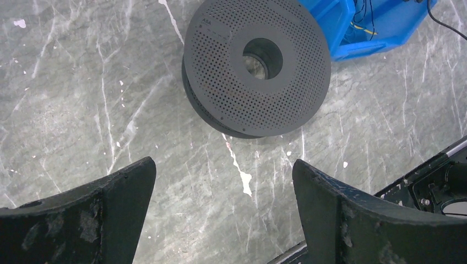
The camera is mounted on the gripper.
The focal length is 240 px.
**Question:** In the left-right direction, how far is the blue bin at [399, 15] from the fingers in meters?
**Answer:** Right by 0.263 m

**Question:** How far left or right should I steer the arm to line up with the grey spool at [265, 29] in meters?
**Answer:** Right by 0.046 m

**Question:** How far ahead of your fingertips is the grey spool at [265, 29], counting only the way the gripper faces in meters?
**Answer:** Roughly 0.216 m

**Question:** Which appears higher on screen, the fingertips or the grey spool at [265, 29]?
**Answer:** The grey spool at [265, 29]

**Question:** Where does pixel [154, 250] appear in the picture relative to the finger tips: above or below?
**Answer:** Below

